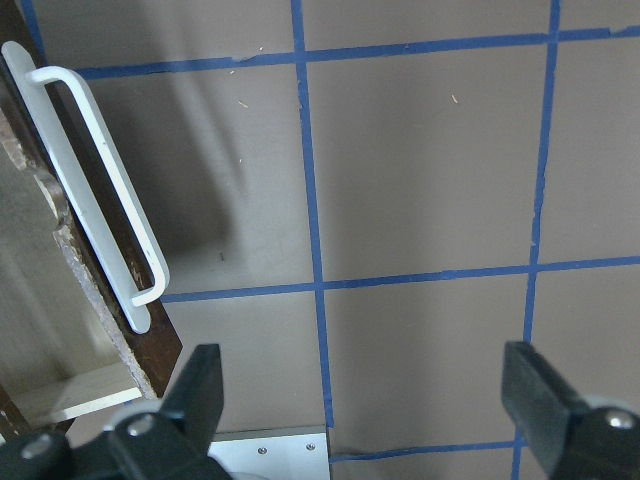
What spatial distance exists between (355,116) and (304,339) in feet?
0.83

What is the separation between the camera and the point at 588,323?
542mm

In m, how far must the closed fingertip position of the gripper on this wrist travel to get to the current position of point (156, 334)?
0.25

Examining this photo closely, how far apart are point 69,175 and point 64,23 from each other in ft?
0.68

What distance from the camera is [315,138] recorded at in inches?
18.12

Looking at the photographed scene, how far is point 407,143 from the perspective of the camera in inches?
18.31

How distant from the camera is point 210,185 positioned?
47.2 centimetres

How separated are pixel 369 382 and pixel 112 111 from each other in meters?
0.41

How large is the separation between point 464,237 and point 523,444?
0.991 feet

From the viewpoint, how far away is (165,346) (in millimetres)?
368

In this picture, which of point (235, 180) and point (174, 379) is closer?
point (235, 180)

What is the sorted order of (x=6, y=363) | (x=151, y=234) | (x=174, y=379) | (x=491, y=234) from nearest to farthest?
(x=151, y=234) < (x=6, y=363) < (x=491, y=234) < (x=174, y=379)

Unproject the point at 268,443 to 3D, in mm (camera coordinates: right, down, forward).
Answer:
(-71, 245, 558)

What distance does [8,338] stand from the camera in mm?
381

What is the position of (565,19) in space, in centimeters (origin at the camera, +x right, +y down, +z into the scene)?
(21.9, -20.2, 43.1)

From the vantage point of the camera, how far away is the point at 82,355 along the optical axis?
39.3 centimetres

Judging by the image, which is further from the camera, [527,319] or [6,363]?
[527,319]

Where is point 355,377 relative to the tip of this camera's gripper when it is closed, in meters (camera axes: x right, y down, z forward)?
(0.021, 0.127, 0.397)

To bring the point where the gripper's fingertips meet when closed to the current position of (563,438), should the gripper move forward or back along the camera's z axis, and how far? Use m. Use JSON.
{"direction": "back", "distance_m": 0.051}

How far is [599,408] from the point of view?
107 mm

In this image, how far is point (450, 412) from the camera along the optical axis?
22.77 inches

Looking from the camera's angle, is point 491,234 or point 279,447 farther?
point 279,447

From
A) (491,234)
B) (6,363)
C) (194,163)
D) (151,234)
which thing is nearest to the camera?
(151,234)

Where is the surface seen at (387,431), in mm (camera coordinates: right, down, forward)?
(74, 242, 585)

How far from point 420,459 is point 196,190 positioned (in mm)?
437

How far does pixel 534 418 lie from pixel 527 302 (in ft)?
1.45

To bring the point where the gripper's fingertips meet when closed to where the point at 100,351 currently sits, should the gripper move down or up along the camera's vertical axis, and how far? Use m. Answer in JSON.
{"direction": "down", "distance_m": 0.057}
